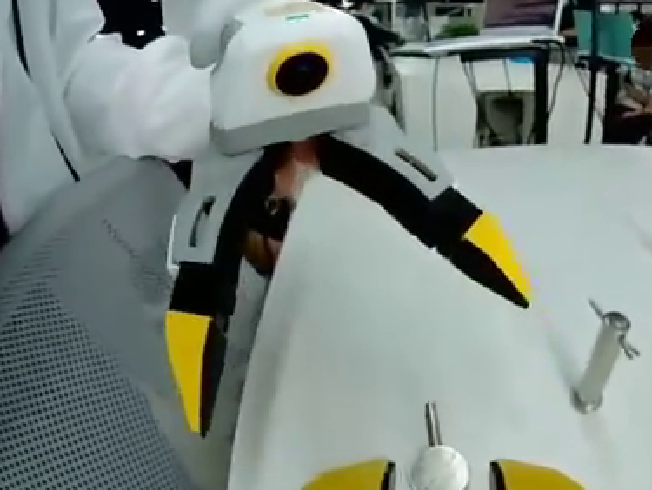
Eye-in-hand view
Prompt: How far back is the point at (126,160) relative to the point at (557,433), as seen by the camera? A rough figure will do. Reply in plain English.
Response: Behind the point at (557,433), at a greater camera distance, sits the point at (126,160), by 4 inches.

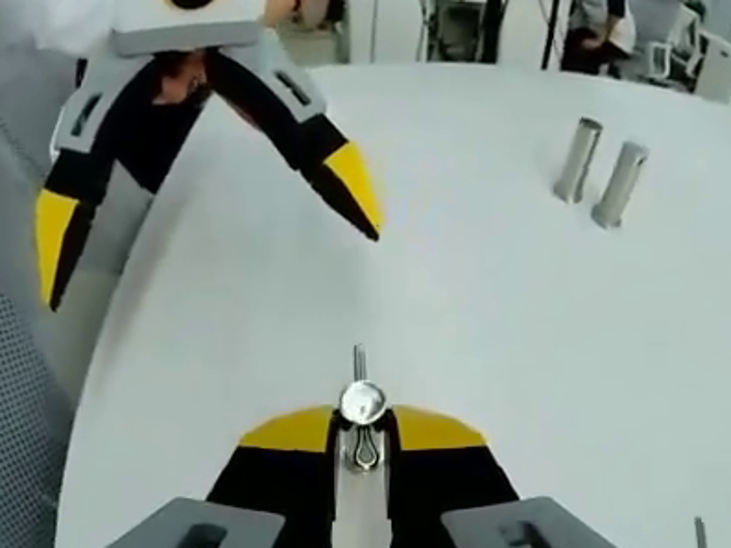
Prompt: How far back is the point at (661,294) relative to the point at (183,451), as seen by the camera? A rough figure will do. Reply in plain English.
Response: Behind the point at (183,451), at a greater camera distance, sits the point at (661,294), by 2 inches.

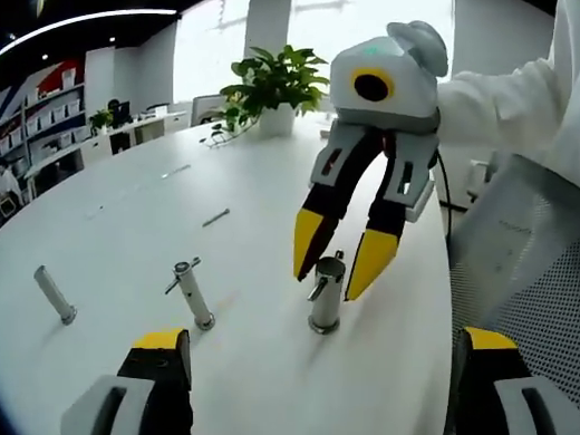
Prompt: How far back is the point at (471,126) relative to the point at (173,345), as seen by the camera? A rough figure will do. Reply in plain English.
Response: Behind the point at (173,345), at a greater camera distance, sits the point at (471,126), by 4 inches.

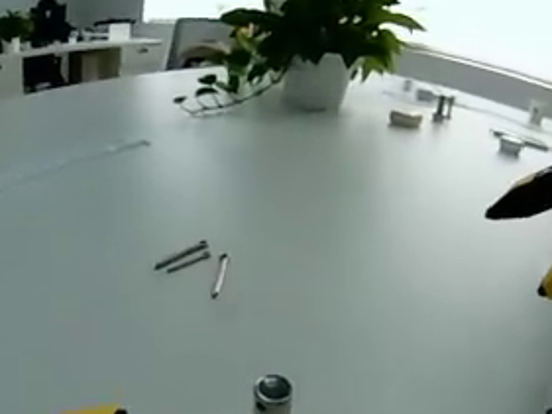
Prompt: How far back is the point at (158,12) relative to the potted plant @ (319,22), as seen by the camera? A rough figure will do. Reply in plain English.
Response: Behind the potted plant @ (319,22), at a greater camera distance, sits the point at (158,12), by 117 inches.

